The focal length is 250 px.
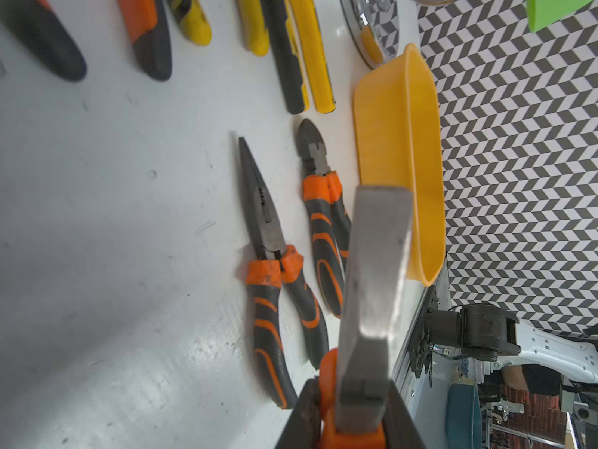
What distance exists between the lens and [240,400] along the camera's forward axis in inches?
6.07

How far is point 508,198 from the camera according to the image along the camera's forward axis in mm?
557

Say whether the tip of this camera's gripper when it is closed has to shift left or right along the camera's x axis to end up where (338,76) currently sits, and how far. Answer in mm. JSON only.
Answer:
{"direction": "right", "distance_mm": 30}

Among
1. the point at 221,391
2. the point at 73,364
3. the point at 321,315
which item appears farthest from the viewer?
the point at 321,315

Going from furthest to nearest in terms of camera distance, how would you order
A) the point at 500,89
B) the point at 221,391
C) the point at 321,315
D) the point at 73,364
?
the point at 500,89
the point at 321,315
the point at 221,391
the point at 73,364

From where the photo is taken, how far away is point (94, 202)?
112 mm

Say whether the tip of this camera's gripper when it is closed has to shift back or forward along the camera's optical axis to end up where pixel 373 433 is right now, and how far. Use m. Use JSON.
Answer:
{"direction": "back", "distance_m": 0.034}

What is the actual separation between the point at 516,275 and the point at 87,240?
32.93 inches

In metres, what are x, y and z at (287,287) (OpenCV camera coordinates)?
(-0.007, 0.043, 0.181)

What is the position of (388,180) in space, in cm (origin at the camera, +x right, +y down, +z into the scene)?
(9.7, -4.3, 25.9)

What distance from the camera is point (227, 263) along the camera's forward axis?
155mm

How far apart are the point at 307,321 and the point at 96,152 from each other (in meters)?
0.148

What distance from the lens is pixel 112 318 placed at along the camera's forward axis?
0.370 ft

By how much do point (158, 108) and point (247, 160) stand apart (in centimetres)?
4.7

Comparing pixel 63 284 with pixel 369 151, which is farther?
pixel 369 151

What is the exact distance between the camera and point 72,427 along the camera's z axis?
3.98 inches

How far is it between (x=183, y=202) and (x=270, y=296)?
7.0 cm

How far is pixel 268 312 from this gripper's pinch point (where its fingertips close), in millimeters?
74

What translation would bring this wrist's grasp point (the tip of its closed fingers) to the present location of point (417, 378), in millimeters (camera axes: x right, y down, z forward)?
(190, 192, 304)

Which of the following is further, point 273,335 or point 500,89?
point 500,89

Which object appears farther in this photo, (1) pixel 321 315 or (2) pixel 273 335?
(1) pixel 321 315

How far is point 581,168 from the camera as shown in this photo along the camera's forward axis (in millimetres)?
460

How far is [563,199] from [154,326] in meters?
0.767

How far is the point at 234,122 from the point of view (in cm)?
16.6

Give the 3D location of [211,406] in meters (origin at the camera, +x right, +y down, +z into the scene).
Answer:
(-0.047, 0.093, 0.139)

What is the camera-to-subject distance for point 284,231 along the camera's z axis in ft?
0.640

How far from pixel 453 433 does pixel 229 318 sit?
0.693 m
